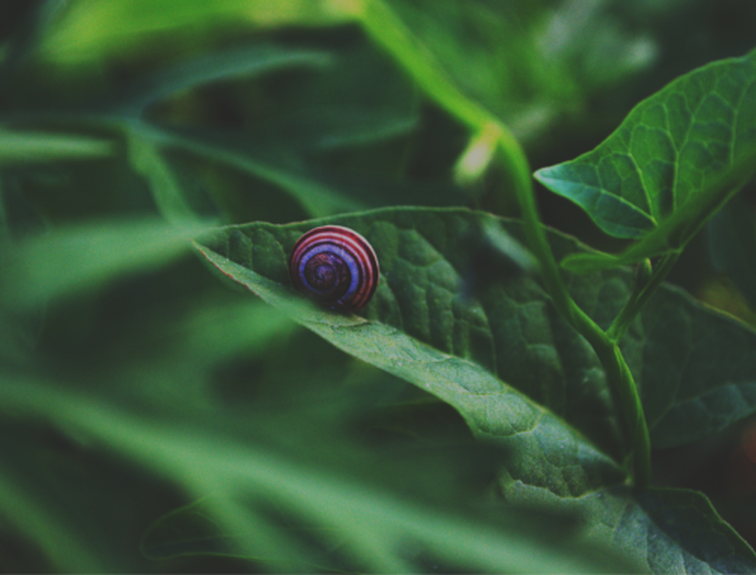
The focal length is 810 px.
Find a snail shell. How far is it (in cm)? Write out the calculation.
Pixel: (334, 268)
Opposite edges: (297, 242), (374, 292)
Apparent size = sqrt((374 - 297)^2 + (292 - 242)^2) = 92 px
True size: about 1.8 cm
Depth = focal length * true size / apparent size = 810 * 1.8 / 92 = 15.8 cm
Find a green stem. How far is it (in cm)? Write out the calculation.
Pixel: (641, 297)
Opposite edges: (610, 338), (676, 251)
Apparent size = sqrt((676 - 610)^2 + (338 - 251)^2) = 109 px
True size: about 2.0 cm
Depth = focal length * true size / apparent size = 810 * 2.0 / 109 = 14.9 cm
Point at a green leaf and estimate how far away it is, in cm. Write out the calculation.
Pixel: (449, 318)
Opposite edges: (219, 230), (607, 391)
Apparent size = sqrt((607 - 219)^2 + (391 - 230)^2) = 420 px
True size: about 8.3 cm
Depth = focal length * true size / apparent size = 810 * 8.3 / 420 = 16.0 cm
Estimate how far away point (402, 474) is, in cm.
12.4
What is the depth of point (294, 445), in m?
0.130
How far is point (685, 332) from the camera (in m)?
0.176
